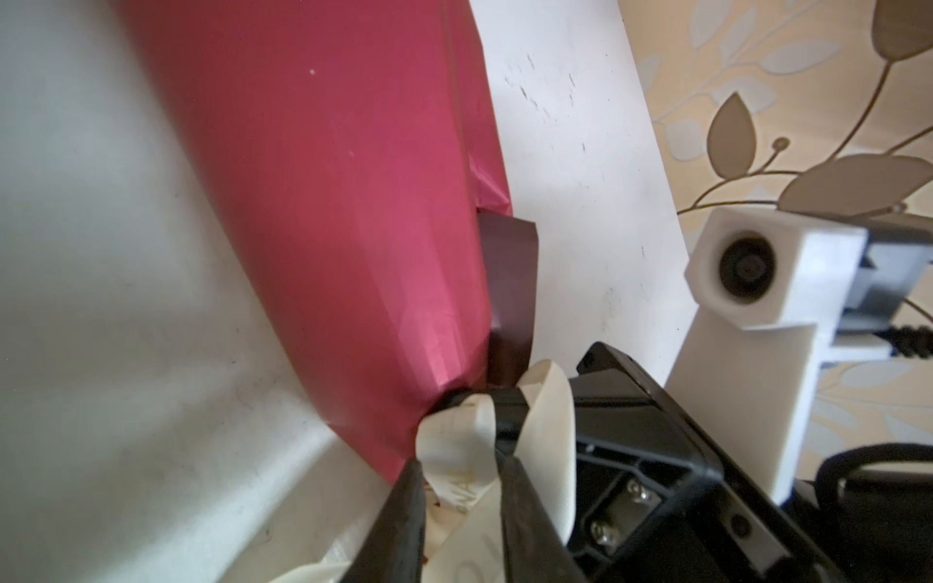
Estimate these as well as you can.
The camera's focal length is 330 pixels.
[request] alignment move for the red wrapping sheet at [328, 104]?
[reply] It needs 1.2 in left and 3.5 in up.
[request] How far away from the viewer does the red wrapping sheet sit?
[reply] The red wrapping sheet sits about 2.9 in away.
